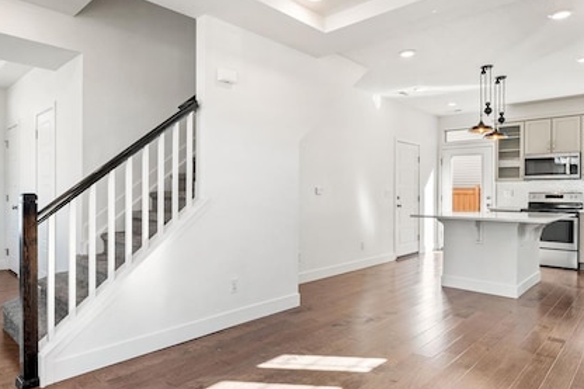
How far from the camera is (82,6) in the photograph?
3.44 meters

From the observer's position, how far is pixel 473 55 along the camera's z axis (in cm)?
486

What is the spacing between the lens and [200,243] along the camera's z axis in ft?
10.7

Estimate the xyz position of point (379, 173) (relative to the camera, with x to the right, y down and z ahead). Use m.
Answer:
(1.42, -0.35, 6.90)

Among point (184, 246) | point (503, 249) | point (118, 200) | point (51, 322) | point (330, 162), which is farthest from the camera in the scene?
point (330, 162)

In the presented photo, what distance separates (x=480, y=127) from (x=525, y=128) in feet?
9.71

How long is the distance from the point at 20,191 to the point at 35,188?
2.65ft

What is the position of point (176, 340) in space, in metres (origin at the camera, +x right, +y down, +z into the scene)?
(-0.91, 1.13, 3.07)

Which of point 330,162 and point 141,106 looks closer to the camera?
point 141,106

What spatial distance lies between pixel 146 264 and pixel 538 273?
5085 millimetres

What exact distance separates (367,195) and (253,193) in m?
3.24

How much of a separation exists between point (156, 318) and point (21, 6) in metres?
2.93

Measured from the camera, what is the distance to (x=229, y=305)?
11.6ft

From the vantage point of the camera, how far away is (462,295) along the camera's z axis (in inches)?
189

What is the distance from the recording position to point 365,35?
12.5 feet

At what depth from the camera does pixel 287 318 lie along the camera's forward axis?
382cm

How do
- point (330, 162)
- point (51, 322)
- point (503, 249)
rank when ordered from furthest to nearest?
point (330, 162) > point (503, 249) > point (51, 322)

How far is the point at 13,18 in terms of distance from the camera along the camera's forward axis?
128 inches

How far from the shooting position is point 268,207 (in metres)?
3.88

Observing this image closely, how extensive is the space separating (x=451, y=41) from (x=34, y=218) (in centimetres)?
421

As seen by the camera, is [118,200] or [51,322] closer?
[51,322]

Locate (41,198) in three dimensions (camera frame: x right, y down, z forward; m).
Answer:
(-2.92, 0.05, 4.41)

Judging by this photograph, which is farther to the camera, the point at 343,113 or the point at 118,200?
the point at 343,113
